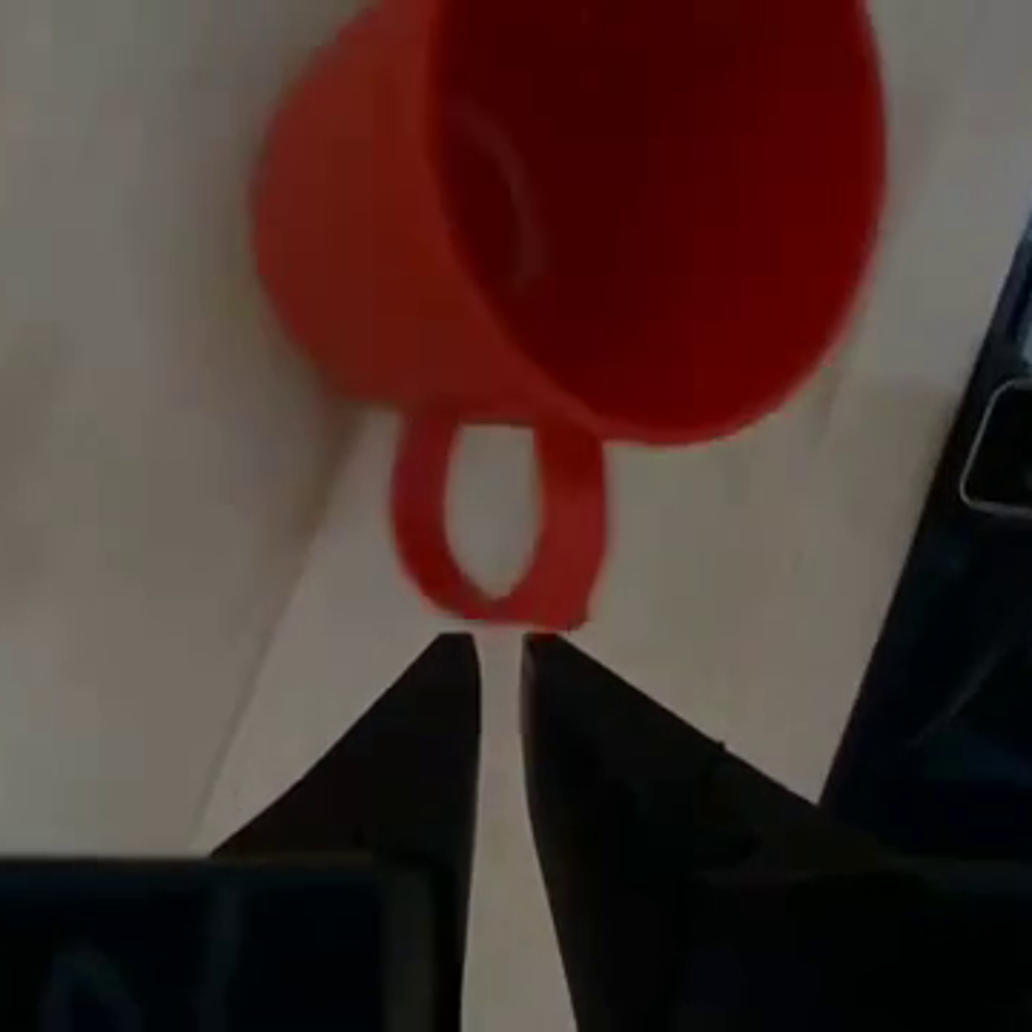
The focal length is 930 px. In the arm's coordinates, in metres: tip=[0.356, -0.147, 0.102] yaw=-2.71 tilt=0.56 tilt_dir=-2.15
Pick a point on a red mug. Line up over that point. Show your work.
Red mug: pixel (554, 253)
Going straight down, the gripper lands at: (243, 586)
Gap right in the picture ≈ 0.059 m
Gap up in the picture ≈ 0.072 m
Picture right, in the arm's axes = (cos(yaw), sin(yaw)) = (cos(-2.71), sin(-2.71)) = (-0.908, -0.418)
Picture up, in the arm's axes = (-sin(yaw), cos(yaw)) = (0.418, -0.908)
Move = gap right × picture right + gap up × picture up = 0.059 × (-0.908, -0.418) + 0.072 × (0.418, -0.908) = (-0.023, -0.090) m
Goal = tip + move = (0.356, -0.147) + (-0.023, -0.090) = (0.333, -0.237) m
Length of the move = √((-0.023)² + (-0.090)²) = 0.093 m
Lined up before moving (within 0.02 m)? 0.093 ≥ 0.02, so no
